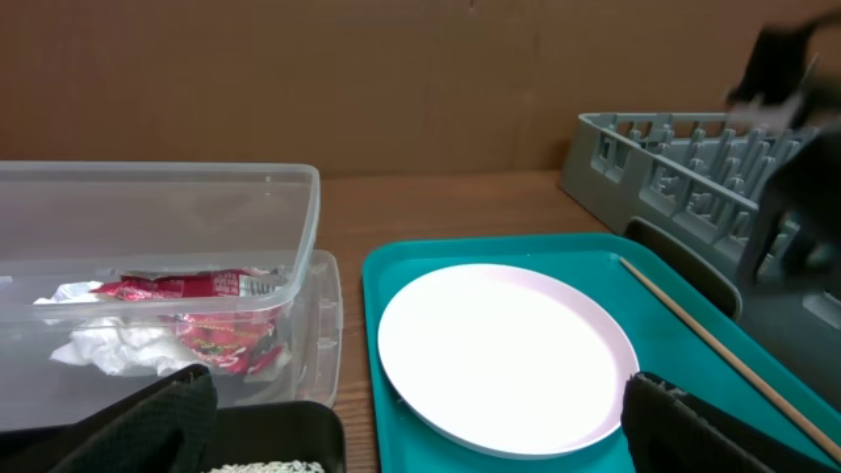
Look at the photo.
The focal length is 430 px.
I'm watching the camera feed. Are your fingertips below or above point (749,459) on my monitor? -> Above
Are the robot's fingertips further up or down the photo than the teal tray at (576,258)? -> Down
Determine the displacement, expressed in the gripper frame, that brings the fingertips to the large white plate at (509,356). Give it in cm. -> 6.5 centimeters to the right, 14.9 centimeters down, 17.8 centimeters forward
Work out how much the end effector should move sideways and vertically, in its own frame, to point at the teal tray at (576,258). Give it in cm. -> 16.2 centimeters to the right, 14.6 centimeters down
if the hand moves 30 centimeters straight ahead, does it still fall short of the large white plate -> No
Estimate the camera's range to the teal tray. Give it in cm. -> Roughly 45.2 centimeters
